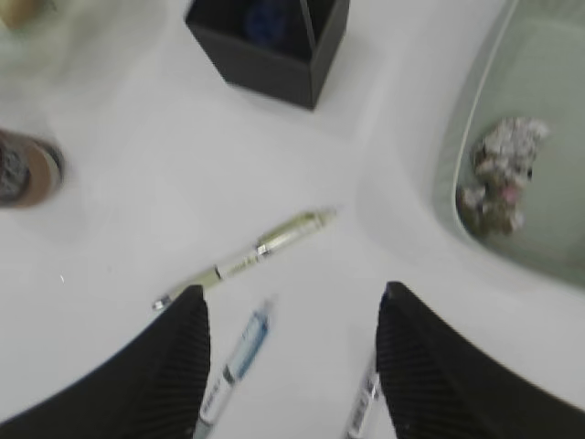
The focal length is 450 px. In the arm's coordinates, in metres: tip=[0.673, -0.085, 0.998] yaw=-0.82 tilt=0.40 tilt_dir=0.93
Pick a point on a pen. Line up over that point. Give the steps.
Pen: pixel (305, 223)
Where the gripper would land: (305, 227)
Offset right in the picture ≈ 0.000 m
Offset up in the picture ≈ 0.003 m
Picture right, in the arm's axes = (cos(yaw), sin(yaw)) = (cos(-0.82), sin(-0.82)) = (0.682, -0.731)
Picture up, in the arm's axes = (-sin(yaw), cos(yaw)) = (0.731, 0.682)
Move = offset right × picture right + offset up × picture up = 0.000 × (0.682, -0.731) + 0.003 × (0.731, 0.682) = (0.002, 0.002) m
New position = tip + move = (0.673, -0.085) + (0.002, 0.002) = (0.675, -0.083) m
Length of the move = √(0.002² + 0.002²) = 0.003 m
Lined up already (within 0.02 m)? 0.003 < 0.02, so yes
